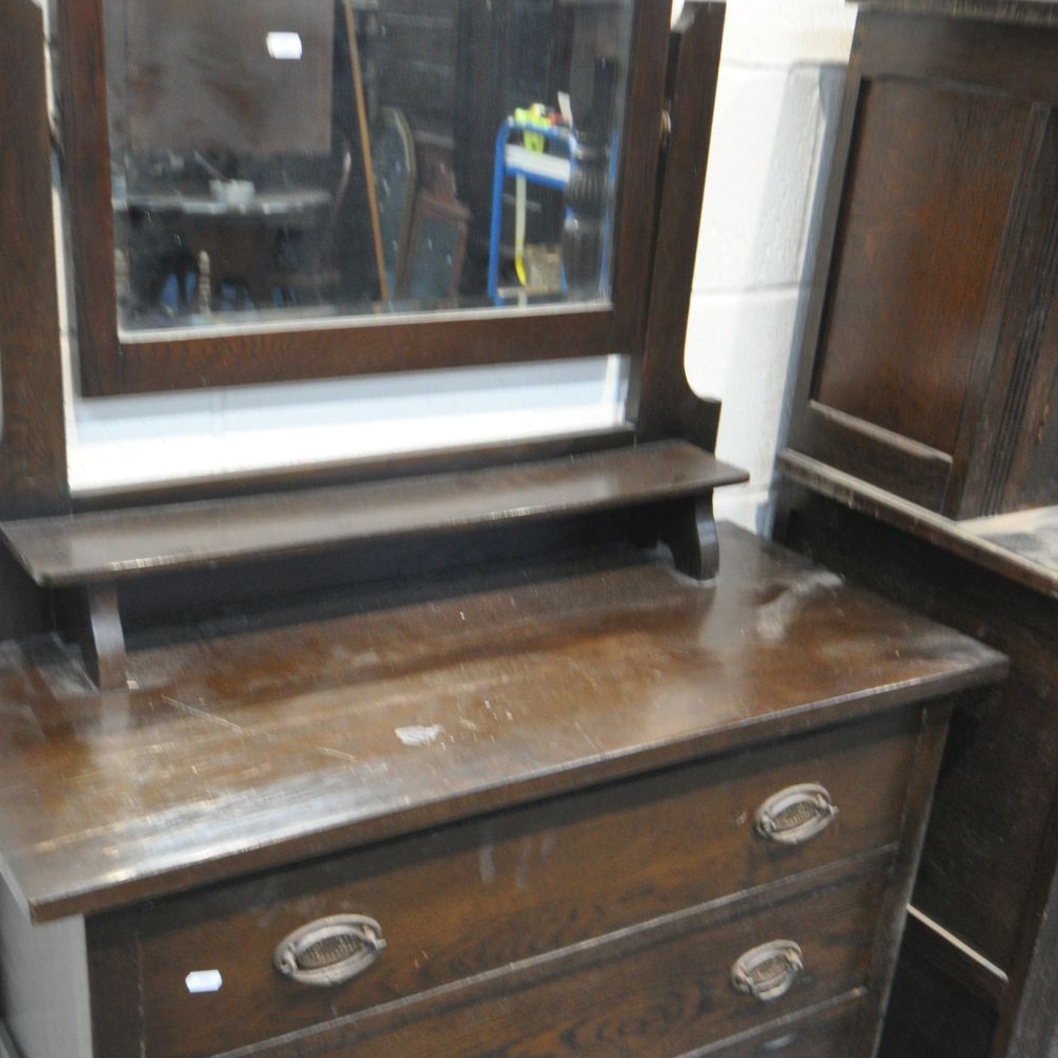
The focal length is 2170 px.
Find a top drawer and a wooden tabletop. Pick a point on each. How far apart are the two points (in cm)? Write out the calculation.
Top drawer: pixel (503, 887), depth ≈ 203.4 cm
Wooden tabletop: pixel (401, 717), depth ≈ 202.3 cm
Difference across the image ≈ 18.6 cm
Depth difference = 203.4 - 202.3 = 1.1 cm
Total distance = √(difference across the image² + depth difference²) = √(18.6² + 1.1²) = 18.6 cm
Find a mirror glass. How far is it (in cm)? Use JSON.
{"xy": [358, 119], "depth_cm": 213.1}
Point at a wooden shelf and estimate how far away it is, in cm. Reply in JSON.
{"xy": [351, 516], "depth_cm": 218.2}
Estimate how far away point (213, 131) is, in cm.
206.3
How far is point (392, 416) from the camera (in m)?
2.296
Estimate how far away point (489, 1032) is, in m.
2.104
